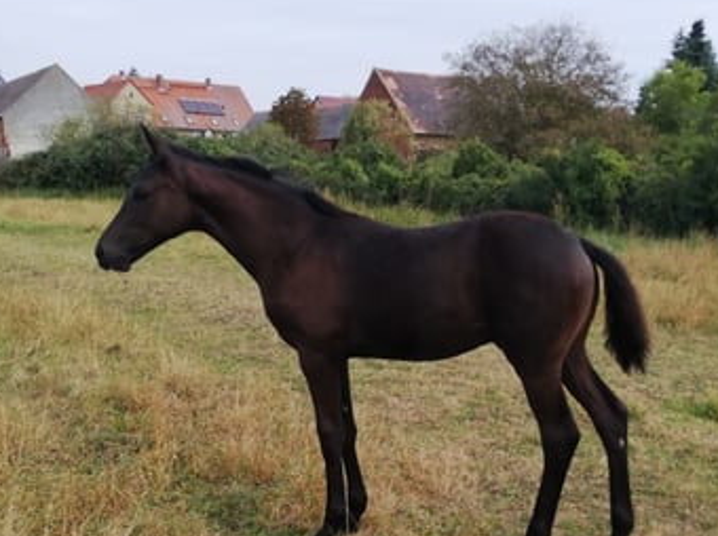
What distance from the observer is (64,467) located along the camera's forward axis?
455cm

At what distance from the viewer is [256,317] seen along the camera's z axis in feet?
28.8

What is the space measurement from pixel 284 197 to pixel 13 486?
6.11 feet

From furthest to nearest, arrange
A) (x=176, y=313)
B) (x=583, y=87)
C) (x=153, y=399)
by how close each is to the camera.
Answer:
(x=583, y=87)
(x=176, y=313)
(x=153, y=399)

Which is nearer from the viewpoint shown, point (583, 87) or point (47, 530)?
point (47, 530)

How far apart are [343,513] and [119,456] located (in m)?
1.58

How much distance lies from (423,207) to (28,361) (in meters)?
13.3

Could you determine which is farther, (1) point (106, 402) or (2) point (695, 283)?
(2) point (695, 283)

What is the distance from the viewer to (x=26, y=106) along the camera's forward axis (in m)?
36.8

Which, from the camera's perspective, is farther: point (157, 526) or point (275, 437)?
point (275, 437)

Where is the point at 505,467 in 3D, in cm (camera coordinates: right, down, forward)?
(88, 119, 481)

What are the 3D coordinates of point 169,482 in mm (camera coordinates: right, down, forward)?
(-983, 1134, 4380)

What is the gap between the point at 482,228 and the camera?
371 centimetres

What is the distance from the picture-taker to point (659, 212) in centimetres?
1552

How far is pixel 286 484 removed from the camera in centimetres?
444

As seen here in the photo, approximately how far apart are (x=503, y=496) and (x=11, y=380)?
147 inches

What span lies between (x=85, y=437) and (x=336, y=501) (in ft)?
6.33

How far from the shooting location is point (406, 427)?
5.51m

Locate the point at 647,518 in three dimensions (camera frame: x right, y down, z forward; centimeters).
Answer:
(149, 130, 411)

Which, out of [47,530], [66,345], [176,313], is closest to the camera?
[47,530]

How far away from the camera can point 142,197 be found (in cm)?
403

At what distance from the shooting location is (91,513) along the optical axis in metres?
3.82

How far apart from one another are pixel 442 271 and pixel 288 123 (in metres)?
34.0
